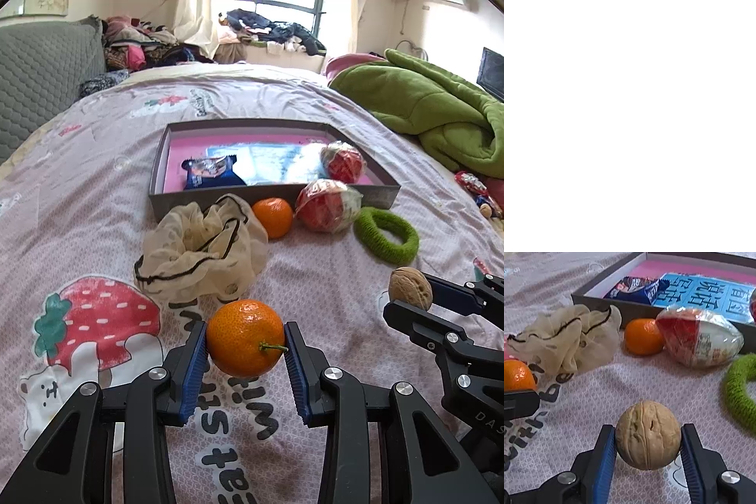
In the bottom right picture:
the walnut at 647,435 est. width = 3.0 cm
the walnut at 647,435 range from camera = 10.6 cm
